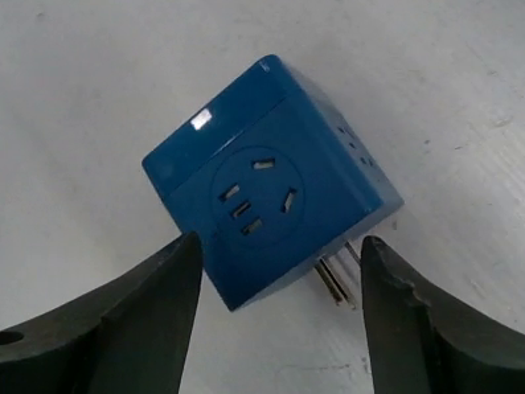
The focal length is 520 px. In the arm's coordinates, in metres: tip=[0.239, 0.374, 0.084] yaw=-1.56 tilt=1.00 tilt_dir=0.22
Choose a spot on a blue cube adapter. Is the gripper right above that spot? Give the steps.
Blue cube adapter: at (267, 172)
Where the gripper would land: (284, 247)
Offset right in the picture ~ -0.005 m
Offset up in the picture ~ 0.022 m
Picture right, in the arm's axes = (cos(yaw), sin(yaw)) = (cos(-1.56), sin(-1.56)) = (0.011, -1.000)
Picture up, in the arm's axes = (-sin(yaw), cos(yaw)) = (1.000, 0.011)
Move = offset right * picture right + offset up * picture up = -0.005 * (0.011, -1.000) + 0.022 * (1.000, 0.011) = (0.022, 0.005) m
Target = tip + move = (0.239, 0.374) + (0.022, 0.005) = (0.261, 0.379) m
Distance to move = sqrt(0.022**2 + 0.005**2) = 0.023 m
Lined up (within 0.02 m)? 0.023 >= 0.02, so no
